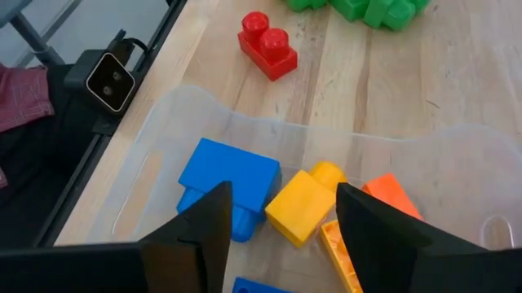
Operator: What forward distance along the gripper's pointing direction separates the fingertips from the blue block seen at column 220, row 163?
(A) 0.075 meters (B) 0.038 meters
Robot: A
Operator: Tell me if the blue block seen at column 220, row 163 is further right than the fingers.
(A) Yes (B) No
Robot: B
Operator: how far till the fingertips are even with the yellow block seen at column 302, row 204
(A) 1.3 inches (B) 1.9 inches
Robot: B
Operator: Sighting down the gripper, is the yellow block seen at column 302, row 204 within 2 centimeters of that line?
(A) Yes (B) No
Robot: B
